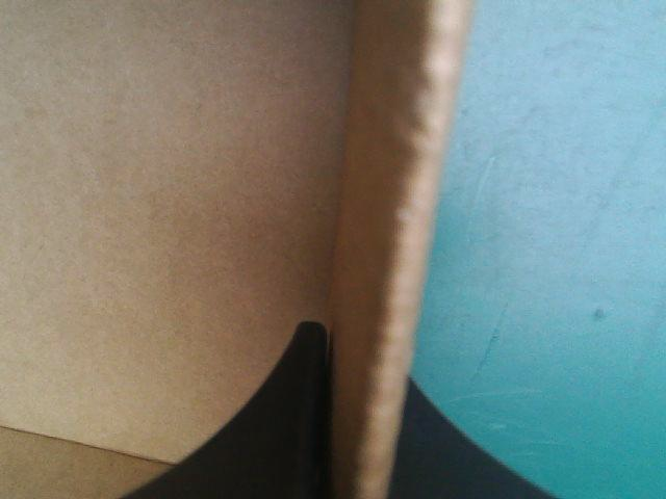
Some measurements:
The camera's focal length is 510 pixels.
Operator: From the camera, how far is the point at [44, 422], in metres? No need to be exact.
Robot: Roughly 0.20 metres.
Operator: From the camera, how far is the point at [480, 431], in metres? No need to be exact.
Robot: Roughly 0.20 metres.
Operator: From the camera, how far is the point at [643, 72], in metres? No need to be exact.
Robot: Roughly 0.17 metres.
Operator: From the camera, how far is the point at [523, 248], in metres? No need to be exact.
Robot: Roughly 0.18 metres.
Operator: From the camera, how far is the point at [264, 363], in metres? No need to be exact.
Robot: Roughly 0.18 metres.
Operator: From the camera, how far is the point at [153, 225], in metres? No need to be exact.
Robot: Roughly 0.18 metres.
